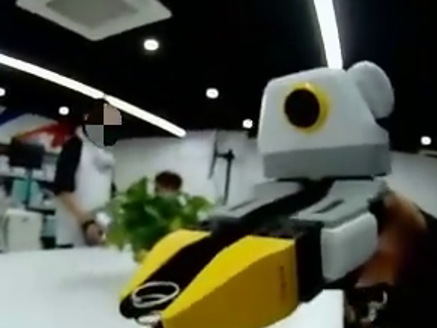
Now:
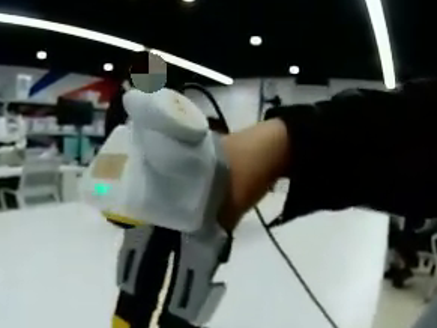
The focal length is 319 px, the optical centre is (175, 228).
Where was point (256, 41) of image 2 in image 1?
[212, 94]
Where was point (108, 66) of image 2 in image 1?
[64, 110]
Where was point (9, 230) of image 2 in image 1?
out of view
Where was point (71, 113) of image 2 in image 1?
[23, 155]
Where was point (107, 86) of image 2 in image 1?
[61, 130]
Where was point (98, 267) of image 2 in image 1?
out of view
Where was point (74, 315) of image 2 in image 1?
out of view
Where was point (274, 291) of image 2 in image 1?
out of view
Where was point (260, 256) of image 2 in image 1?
hidden
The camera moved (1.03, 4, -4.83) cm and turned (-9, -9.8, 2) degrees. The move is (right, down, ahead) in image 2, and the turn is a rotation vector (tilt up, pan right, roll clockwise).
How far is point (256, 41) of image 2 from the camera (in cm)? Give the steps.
Same point in image 1: (212, 94)
Lens distortion: too large to triangulate
Estimated depth ≈ 408.4 cm
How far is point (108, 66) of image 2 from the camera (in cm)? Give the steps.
Same point in image 1: (64, 110)
Lens distortion: too large to triangulate
Estimated depth ≈ 555.0 cm
